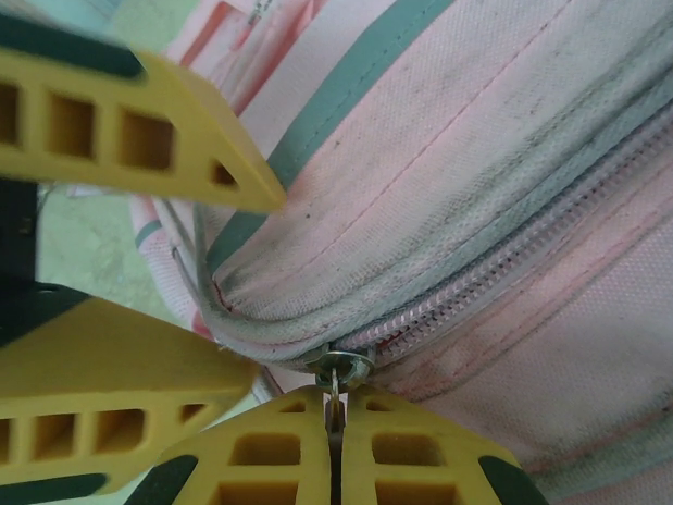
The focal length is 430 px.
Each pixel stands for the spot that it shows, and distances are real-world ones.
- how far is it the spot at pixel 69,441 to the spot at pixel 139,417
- about 1.4 centimetres
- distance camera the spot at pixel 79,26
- about 57.1 centimetres
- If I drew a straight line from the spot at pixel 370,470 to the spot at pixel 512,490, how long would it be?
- about 1.9 centimetres
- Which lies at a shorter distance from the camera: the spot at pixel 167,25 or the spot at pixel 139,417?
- the spot at pixel 139,417
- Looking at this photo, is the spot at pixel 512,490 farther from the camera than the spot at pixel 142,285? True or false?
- false
